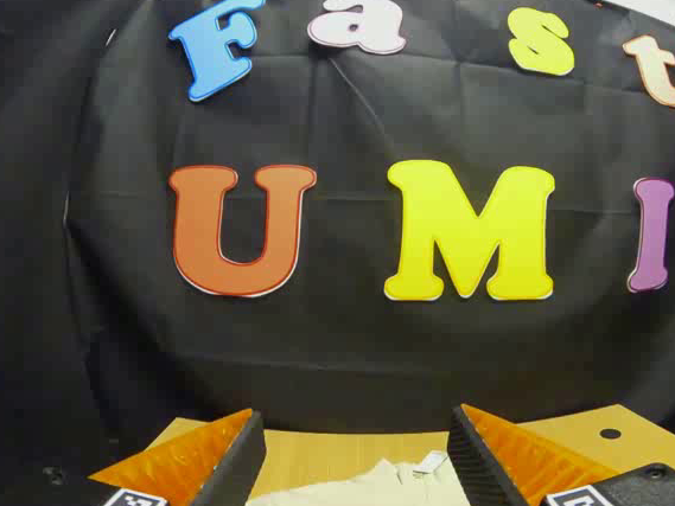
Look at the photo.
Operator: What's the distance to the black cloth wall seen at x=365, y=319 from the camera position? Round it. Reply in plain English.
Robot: Close to 70 cm.
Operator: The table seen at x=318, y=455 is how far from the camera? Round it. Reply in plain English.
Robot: About 61 cm from the camera.
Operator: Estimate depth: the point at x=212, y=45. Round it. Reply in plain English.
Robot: It's about 73 cm away.
